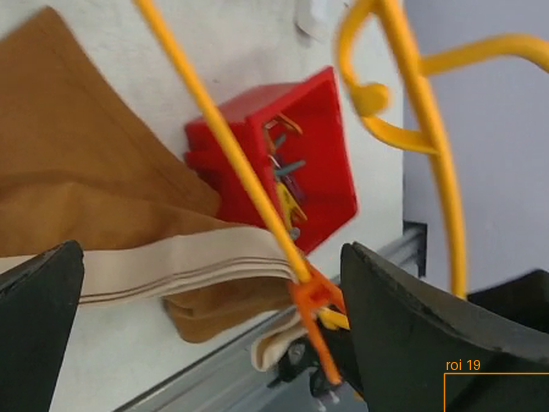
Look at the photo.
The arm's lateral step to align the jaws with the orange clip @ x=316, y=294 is 4.9 cm to the right.
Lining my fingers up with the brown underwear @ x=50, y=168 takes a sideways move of 10.7 cm to the left.
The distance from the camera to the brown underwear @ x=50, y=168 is 29.5 cm.
